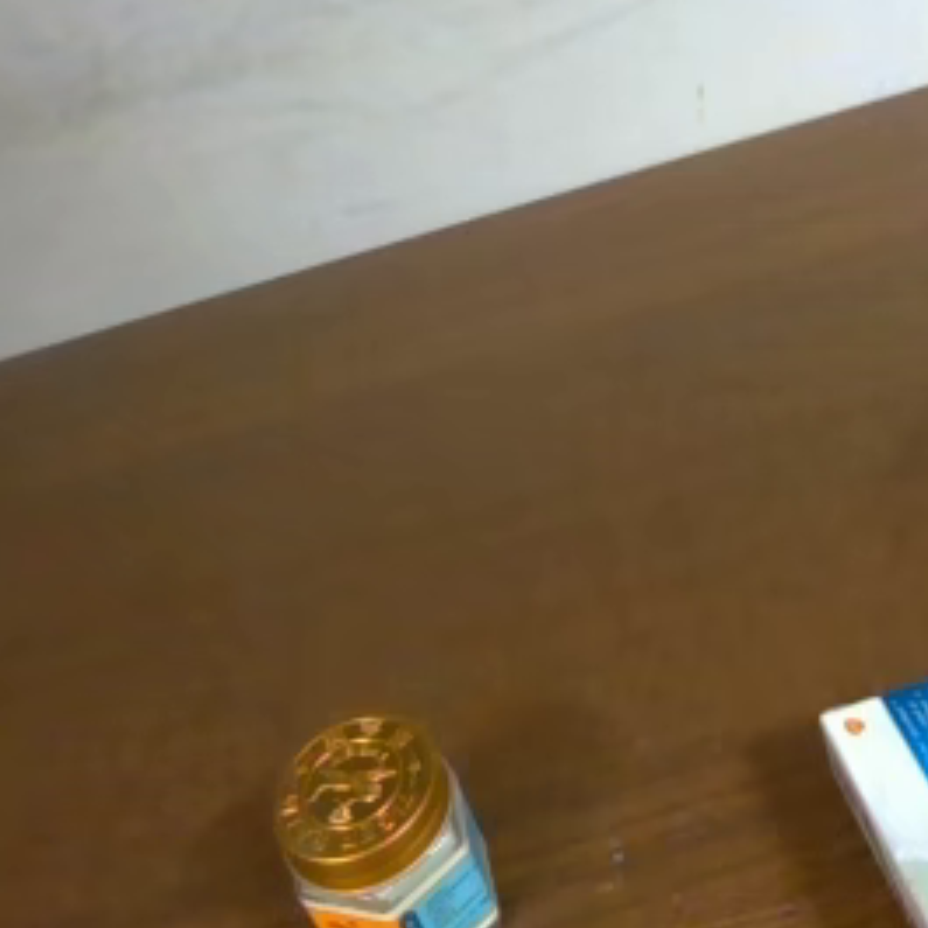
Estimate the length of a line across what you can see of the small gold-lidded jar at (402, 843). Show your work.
Real size ≈ 3.9 cm
Edge pixels: (299, 886), (471, 815)
Size in pixels = √((471 − 299)² + (886 − 815)²) = 186 px
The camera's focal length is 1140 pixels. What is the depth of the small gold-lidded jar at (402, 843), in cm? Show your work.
Distance from the camera = focal length × real size ÷ size in pixels = 1140 × 3.9 ÷ 186 = 23.9 cm
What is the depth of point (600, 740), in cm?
30.4
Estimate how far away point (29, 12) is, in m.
0.55
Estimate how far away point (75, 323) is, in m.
0.64
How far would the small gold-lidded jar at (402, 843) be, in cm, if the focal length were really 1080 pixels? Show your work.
Distance from the camera = focal length × real size ÷ size in pixels = 1080 × 3.9 ÷ 186 = 22.6 cm
